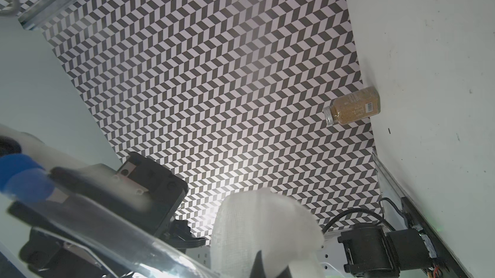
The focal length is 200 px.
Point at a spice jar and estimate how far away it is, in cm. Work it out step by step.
Position in the image: (352, 108)
Endpoints: (347, 94), (356, 120)
Size in the image = √((356 - 347)² + (120 - 94)²) = 28 px
Real size ≈ 5.9 cm
Distance = focal length × real size / size in the image = 200 × 5.9 / 28 = 42.1 cm
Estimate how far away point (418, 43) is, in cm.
22.6
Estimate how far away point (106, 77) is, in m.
0.694
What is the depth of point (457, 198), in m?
0.241
